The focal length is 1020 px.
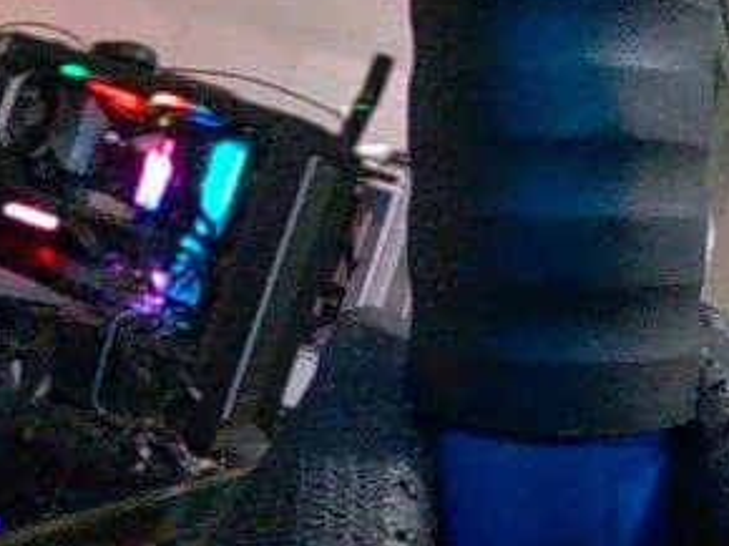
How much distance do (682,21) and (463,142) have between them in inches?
0.65

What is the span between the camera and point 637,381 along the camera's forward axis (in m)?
0.066

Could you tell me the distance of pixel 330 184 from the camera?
1.209m

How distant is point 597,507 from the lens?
6.7cm

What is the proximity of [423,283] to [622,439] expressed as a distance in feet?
0.058

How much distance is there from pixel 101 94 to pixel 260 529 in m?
1.294

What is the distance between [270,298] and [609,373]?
3.612 feet

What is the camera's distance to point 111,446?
3.646ft

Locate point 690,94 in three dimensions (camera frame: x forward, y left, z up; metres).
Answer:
(0.066, -0.022, 0.012)

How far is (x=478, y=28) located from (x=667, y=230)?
0.060ft

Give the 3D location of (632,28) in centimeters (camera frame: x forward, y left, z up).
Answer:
(6.4, -1.7, 1.6)

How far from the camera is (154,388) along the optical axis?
1.164m

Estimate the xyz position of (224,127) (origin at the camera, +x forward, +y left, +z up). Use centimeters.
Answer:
(124.5, 16.6, 17.6)

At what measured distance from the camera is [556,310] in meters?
0.066

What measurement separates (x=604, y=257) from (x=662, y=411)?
0.012m

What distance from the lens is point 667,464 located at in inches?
2.73

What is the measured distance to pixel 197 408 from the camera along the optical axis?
3.784 ft

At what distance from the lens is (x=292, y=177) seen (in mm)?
1151
